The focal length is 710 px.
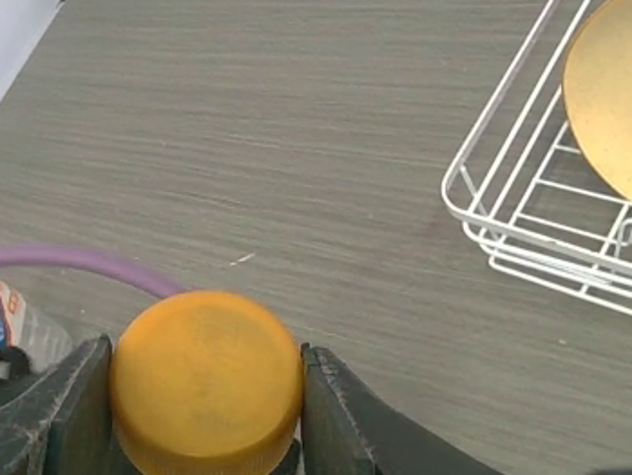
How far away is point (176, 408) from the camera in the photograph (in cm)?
12.7

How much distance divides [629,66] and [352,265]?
9.14 inches

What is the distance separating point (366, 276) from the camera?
0.552 m

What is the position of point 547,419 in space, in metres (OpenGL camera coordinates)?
(0.144, -0.114, -0.459)

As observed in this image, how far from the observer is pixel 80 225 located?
681 mm

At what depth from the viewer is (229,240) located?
2.007 ft

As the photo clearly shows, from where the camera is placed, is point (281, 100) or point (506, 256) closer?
point (506, 256)

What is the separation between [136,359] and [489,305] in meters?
0.408

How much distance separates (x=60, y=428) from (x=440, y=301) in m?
0.450

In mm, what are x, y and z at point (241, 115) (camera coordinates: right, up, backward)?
(-72, 117, -683)

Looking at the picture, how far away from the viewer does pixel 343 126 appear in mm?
635

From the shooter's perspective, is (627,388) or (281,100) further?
(281,100)

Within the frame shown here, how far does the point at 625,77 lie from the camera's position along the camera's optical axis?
42.9cm

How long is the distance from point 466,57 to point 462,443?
0.328m

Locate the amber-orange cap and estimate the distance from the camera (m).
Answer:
(205, 378), 0.132 m

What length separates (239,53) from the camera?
0.729 m

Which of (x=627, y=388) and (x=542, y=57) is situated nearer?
(x=627, y=388)

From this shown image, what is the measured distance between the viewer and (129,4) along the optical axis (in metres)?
0.841
